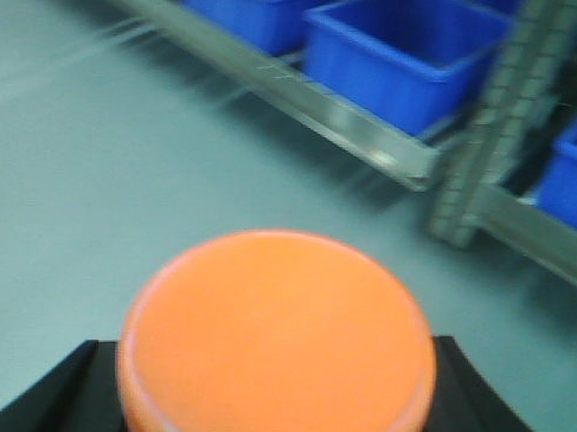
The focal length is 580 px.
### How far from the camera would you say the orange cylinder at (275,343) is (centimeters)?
About 9.2 centimeters.

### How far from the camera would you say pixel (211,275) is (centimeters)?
10.1 centimeters or so.

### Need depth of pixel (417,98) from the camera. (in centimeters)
Pixel (417,98) sits about 123.4 centimeters away.

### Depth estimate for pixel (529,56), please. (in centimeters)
It's 107.3 centimeters away.

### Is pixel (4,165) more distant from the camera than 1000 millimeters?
yes

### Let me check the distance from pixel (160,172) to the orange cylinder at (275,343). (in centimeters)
Around 161.5 centimeters.

